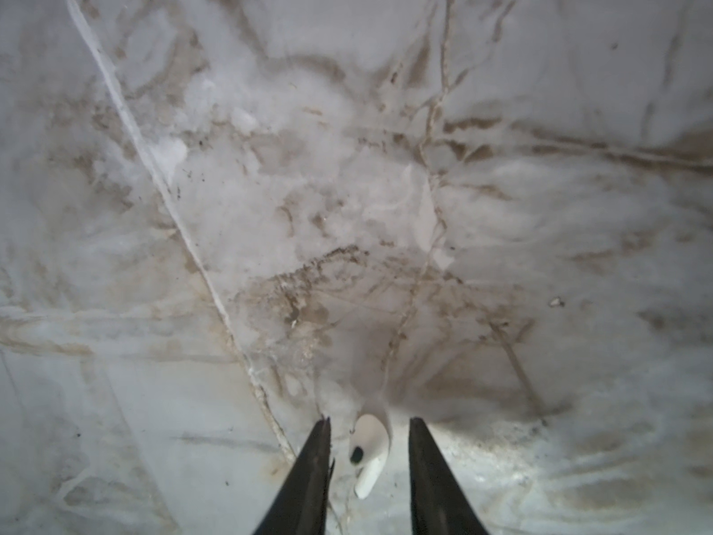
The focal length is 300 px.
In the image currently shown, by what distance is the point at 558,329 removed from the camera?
0.092 meters

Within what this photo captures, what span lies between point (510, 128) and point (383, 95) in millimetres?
42

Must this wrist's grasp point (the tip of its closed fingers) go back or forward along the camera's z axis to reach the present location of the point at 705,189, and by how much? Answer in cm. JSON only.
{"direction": "back", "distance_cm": 1.8}

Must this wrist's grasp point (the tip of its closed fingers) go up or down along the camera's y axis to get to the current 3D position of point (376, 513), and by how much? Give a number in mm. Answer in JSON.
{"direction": "down", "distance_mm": 42}

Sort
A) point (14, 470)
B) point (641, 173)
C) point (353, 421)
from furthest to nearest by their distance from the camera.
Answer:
point (14, 470) → point (353, 421) → point (641, 173)

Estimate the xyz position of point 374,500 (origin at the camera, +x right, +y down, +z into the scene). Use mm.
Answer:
(8, 86, 119)

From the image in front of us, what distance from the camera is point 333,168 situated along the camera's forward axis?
10.7 cm

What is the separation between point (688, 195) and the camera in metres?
0.078

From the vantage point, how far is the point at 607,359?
88mm

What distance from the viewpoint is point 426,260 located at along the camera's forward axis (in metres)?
0.101

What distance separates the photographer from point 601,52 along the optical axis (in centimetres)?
8.0

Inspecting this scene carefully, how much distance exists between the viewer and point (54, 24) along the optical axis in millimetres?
138

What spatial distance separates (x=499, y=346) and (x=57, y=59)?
217 millimetres

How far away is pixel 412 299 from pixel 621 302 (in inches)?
2.45

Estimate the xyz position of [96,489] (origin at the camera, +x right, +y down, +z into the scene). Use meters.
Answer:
(-0.141, 0.113, 0.171)

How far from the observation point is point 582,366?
91 millimetres

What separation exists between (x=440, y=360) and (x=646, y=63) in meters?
0.099

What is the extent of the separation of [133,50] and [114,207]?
0.062m

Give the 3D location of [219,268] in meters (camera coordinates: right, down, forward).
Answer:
(-0.057, 0.000, 0.128)

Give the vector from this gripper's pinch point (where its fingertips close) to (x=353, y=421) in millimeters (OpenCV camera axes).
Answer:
(-4, 7, 23)

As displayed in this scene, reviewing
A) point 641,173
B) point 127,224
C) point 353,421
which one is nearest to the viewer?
point 641,173

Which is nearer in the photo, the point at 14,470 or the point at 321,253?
the point at 321,253

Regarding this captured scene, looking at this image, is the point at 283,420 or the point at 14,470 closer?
the point at 283,420

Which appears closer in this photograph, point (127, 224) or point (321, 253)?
point (321, 253)

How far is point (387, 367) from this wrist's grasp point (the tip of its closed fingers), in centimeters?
2.3

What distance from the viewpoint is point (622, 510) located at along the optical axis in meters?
0.092

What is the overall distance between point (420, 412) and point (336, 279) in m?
0.055
